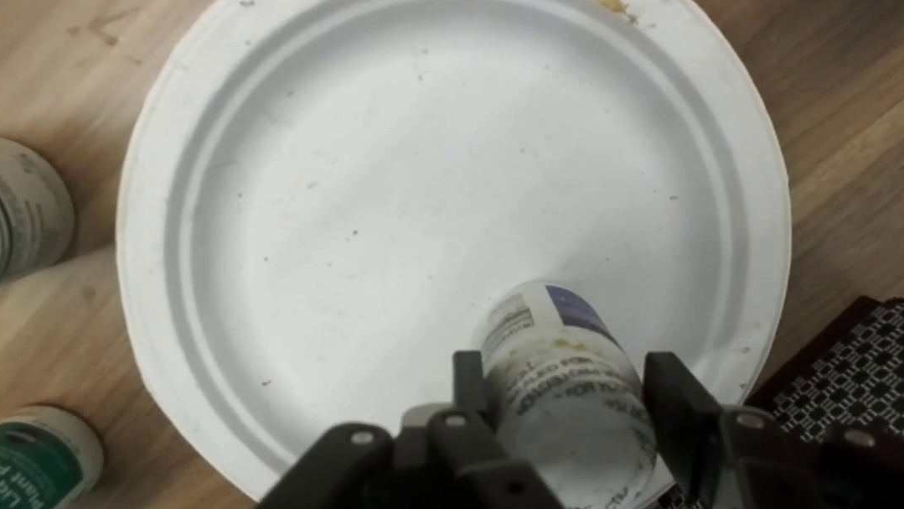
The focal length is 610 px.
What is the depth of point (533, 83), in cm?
19.5
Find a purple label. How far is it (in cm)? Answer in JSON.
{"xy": [575, 311], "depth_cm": 18.1}
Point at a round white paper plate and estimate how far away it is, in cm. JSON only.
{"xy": [405, 153], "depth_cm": 20.2}
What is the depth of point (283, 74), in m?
0.185
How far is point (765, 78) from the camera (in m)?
0.199
